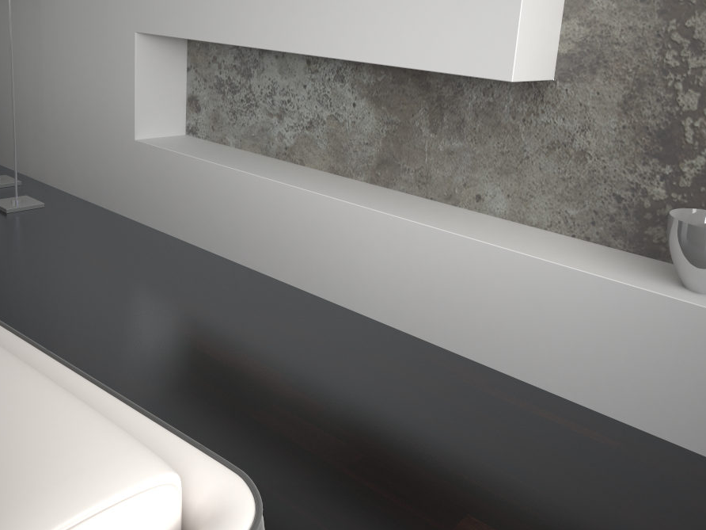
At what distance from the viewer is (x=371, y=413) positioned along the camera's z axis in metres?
1.91

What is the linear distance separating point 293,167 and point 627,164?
135cm

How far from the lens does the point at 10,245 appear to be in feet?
9.45

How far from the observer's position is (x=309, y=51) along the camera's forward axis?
2.38 meters

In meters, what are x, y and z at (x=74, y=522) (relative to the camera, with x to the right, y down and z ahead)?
(-0.18, 0.16, 0.48)

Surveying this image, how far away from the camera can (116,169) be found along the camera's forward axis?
3.32 meters

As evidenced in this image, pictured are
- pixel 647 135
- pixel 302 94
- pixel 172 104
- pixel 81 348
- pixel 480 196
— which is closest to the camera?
pixel 647 135

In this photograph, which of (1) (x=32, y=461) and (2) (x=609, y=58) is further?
(2) (x=609, y=58)

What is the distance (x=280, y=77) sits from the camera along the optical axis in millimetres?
2880

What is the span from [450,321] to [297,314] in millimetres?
543

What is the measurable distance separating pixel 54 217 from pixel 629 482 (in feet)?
8.74

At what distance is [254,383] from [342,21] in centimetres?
119

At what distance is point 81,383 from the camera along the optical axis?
2.27 ft

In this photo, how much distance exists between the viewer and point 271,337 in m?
2.28

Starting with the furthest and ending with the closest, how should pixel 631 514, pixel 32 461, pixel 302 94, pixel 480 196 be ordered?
pixel 302 94
pixel 480 196
pixel 631 514
pixel 32 461

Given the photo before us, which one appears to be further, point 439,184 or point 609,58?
point 439,184

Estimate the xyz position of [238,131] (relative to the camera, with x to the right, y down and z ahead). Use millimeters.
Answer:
(-519, -601, 3122)

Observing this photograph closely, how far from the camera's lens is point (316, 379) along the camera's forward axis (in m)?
2.05

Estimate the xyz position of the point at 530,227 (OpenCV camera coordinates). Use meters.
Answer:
(0.58, -0.12, 2.28)

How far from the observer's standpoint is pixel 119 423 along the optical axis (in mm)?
639

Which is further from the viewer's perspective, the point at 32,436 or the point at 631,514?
the point at 631,514

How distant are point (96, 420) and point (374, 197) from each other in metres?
1.98

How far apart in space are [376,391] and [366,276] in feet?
1.74
